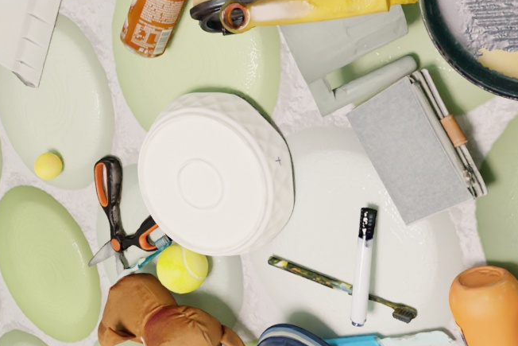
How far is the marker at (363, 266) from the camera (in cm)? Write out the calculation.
Edges: (369, 206), (357, 326)
True span parallel to the image plane ≈ 12.8 cm
Apparent span = √((369 - 357)² + (326 - 206)²) = 121 px
Focal length ≈ 730 px
Distance from the camera = focal length · true span / apparent span = 730 · 12.8 / 121 = 77.2 cm
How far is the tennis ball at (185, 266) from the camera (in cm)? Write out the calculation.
Edges: (155, 269), (209, 269)
True span parallel to the image plane ≈ 6.8 cm
Apparent span = 209 - 155 = 54 px
Distance from the camera = focal length · true span / apparent span = 730 · 6.8 / 54 = 91.9 cm
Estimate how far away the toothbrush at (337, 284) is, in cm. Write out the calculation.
Edges: (268, 259), (415, 317)
True span parallel to the image plane ≈ 17.7 cm
Apparent span = √((415 - 268)² + (317 - 259)²) = 158 px
Distance from the camera = focal length · true span / apparent span = 730 · 17.7 / 158 = 81.8 cm
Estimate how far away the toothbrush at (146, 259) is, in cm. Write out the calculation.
Edges: (119, 275), (170, 239)
True span parallel to the image plane ≈ 8.4 cm
Apparent span = √((170 - 119)² + (275 - 239)²) = 62 px
Distance from the camera = focal length · true span / apparent span = 730 · 8.4 / 62 = 98.9 cm
